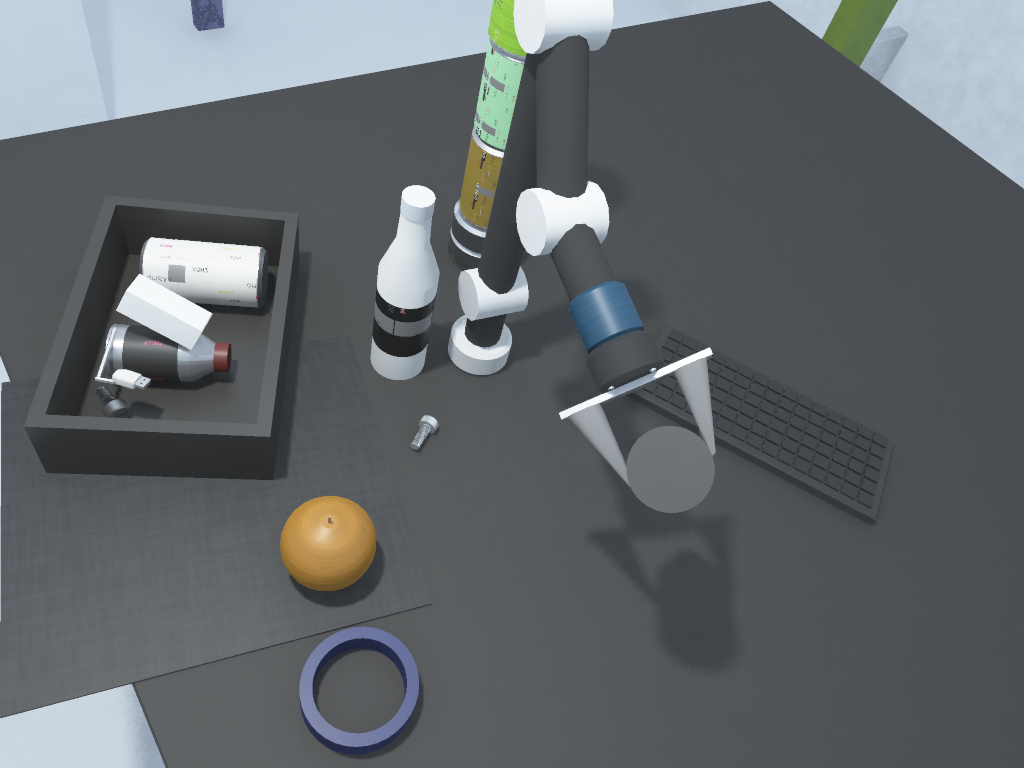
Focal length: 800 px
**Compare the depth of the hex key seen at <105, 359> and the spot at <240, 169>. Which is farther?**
the spot at <240, 169>

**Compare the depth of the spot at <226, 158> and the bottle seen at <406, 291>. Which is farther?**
the spot at <226, 158>

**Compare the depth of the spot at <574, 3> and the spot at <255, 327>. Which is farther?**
the spot at <255, 327>

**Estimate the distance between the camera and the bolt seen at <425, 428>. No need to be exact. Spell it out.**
eight hundred thirty millimetres

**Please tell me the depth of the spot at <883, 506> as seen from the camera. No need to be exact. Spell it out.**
nine hundred two millimetres

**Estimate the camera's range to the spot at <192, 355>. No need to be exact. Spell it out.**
seven hundred eighty-five millimetres

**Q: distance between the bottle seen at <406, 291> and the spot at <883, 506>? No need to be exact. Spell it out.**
five hundred eighty-one millimetres

